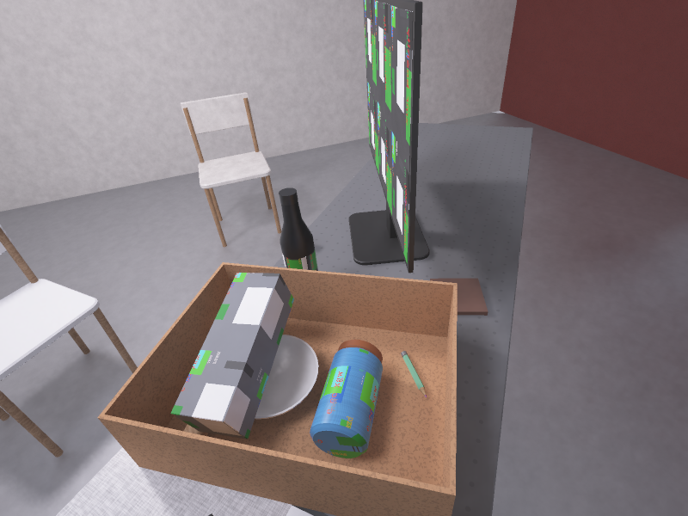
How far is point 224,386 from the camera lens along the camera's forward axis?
468 mm

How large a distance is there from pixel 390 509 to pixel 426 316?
295mm

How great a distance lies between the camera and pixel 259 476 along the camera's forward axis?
0.428 metres

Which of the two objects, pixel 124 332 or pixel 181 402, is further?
pixel 124 332

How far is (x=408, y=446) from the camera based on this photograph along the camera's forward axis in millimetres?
497

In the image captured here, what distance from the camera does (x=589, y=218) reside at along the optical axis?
2.474 meters

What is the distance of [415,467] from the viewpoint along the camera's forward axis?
1.561 ft

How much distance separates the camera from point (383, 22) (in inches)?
23.79

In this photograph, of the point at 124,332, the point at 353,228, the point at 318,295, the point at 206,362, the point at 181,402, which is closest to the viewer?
the point at 181,402

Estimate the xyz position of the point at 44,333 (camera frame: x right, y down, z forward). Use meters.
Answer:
(-1.068, 0.268, 1.343)

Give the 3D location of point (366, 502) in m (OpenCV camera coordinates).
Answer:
(0.024, 0.259, 0.399)

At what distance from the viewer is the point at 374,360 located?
21.11 inches

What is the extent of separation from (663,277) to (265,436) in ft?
7.541

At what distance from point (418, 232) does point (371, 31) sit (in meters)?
0.437

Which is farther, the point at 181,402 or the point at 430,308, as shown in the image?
the point at 430,308

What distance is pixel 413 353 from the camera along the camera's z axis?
2.033 feet

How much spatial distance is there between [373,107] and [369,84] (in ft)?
0.284

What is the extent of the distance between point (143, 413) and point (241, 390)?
14.6cm

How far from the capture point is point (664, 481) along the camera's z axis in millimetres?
1218

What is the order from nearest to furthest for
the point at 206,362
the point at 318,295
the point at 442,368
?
the point at 206,362, the point at 442,368, the point at 318,295

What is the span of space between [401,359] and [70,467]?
1.511 meters

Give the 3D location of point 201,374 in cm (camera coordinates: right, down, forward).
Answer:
(-18.4, 15.0, 48.7)

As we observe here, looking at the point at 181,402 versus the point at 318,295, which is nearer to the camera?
the point at 181,402
